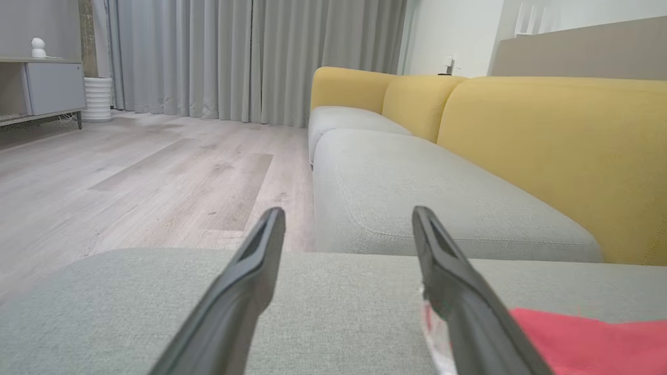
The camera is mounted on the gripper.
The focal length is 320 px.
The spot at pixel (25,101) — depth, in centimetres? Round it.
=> It's about 191 centimetres away.
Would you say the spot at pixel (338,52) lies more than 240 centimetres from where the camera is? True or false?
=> True
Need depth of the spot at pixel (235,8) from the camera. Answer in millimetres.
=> 3225 millimetres from the camera.
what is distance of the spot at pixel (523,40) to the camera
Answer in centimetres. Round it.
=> 148 centimetres or so.
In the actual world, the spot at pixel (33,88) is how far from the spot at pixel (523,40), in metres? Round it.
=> ~2.76 metres
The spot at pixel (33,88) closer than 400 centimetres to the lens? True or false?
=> True
